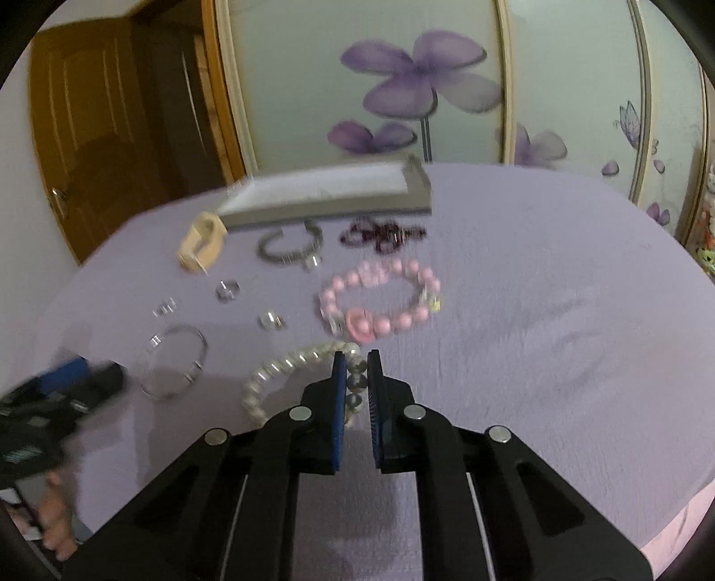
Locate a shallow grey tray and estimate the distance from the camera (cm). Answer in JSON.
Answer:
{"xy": [331, 210], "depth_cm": 28.8}

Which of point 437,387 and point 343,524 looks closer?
point 343,524

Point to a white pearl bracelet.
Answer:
(286, 371)

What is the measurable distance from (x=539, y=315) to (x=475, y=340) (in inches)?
2.32

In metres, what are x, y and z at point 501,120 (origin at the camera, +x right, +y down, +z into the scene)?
(0.441, -0.517, 0.638)

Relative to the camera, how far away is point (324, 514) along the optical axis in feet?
0.311

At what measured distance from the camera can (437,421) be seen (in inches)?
2.81

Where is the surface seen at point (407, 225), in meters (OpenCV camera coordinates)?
(0.053, -0.068, 0.282)

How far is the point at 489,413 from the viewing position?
0.123 metres

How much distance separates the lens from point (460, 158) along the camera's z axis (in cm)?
73.9

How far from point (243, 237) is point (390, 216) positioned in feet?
0.572

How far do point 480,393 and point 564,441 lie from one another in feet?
0.197

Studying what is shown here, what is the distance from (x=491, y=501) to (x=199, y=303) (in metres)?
0.252

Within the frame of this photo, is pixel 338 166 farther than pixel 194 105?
No

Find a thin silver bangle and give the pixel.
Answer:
(174, 362)

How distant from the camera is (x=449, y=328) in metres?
0.172

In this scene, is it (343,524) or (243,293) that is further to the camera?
(243,293)

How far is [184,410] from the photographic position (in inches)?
5.49

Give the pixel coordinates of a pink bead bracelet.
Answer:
[380,304]

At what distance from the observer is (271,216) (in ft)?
0.971

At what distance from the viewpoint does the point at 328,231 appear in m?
0.290
